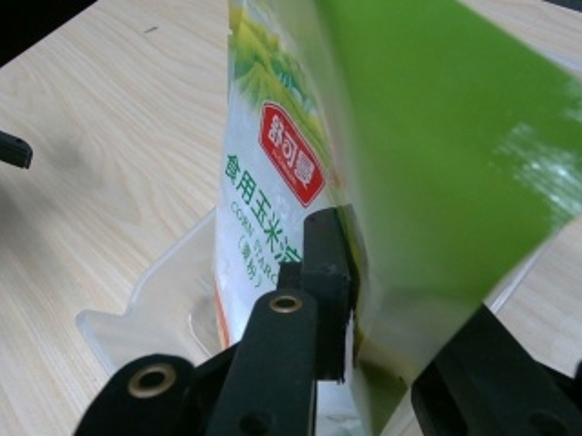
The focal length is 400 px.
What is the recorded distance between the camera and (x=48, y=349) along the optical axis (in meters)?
0.27

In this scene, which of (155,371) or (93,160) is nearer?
(155,371)

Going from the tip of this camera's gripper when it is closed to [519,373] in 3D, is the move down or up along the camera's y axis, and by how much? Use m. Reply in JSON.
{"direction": "down", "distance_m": 0.017}

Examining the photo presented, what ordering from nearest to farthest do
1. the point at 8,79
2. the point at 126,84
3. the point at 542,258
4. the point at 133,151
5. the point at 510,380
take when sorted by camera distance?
1. the point at 510,380
2. the point at 542,258
3. the point at 133,151
4. the point at 126,84
5. the point at 8,79

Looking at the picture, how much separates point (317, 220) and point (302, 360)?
0.04 meters

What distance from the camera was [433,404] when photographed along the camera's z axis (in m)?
0.06

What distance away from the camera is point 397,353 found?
0.07 metres

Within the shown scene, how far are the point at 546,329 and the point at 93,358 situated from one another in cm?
27.2

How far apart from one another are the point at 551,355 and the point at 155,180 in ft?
0.95

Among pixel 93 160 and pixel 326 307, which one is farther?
pixel 93 160

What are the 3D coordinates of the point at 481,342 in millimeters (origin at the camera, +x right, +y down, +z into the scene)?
(31, 20, 63)

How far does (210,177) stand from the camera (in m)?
0.31

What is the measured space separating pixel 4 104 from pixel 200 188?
0.849 feet

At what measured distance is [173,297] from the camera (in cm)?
24.1

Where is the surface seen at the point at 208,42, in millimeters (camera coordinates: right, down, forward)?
(-79, -170, 386)

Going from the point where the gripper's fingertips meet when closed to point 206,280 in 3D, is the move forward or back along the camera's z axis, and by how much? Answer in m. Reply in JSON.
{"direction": "forward", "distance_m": 0.143}

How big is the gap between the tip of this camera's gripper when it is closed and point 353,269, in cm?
2.8

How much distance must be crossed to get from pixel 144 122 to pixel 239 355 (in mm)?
331

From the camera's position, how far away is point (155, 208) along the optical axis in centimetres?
30.4

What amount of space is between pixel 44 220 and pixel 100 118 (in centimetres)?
10.4

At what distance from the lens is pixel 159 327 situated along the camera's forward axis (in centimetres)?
24.9

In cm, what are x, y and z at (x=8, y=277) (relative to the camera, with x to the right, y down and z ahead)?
(-21.1, 4.4, 30.5)

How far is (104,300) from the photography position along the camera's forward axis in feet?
0.91

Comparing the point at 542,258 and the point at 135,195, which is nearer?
the point at 542,258

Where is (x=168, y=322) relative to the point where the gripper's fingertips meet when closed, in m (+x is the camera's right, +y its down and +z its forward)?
(-0.092, 0.060, 0.142)

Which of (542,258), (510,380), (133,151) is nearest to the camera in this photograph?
(510,380)

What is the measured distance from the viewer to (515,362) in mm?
59
